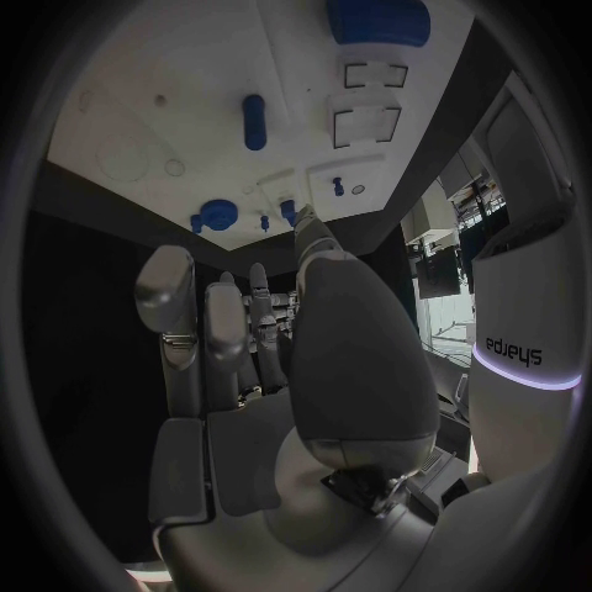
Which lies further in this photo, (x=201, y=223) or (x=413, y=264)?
(x=413, y=264)

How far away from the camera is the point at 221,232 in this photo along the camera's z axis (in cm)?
30.0

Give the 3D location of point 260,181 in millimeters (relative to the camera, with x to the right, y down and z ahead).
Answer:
(-41, -121, 199)

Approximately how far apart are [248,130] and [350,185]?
7.44 inches

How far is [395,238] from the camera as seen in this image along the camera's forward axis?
126.4 cm

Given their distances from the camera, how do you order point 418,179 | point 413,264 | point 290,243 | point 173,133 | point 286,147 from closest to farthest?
1. point 173,133
2. point 286,147
3. point 418,179
4. point 290,243
5. point 413,264

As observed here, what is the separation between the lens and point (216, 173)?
0.165m

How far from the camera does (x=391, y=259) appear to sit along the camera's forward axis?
1.268 metres

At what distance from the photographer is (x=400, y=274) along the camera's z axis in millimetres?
1268

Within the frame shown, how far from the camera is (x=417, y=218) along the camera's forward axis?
1139 mm

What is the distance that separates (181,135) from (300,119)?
111 mm

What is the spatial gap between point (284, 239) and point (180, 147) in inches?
12.17

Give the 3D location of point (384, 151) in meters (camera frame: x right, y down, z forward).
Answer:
(0.121, -0.152, 0.166)

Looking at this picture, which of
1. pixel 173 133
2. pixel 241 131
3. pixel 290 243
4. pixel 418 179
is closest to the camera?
pixel 173 133

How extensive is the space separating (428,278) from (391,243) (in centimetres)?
53.5

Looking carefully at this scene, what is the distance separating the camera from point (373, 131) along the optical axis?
0.123 m

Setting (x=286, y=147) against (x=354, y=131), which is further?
(x=286, y=147)

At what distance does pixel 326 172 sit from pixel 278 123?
0.295ft

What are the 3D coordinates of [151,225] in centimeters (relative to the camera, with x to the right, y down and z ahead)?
(-23.3, -9.3, 20.5)

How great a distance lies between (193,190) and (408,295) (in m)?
1.607

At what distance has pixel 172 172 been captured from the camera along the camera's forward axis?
138 millimetres

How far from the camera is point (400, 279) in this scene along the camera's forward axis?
126.8 centimetres

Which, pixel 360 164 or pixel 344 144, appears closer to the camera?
pixel 344 144
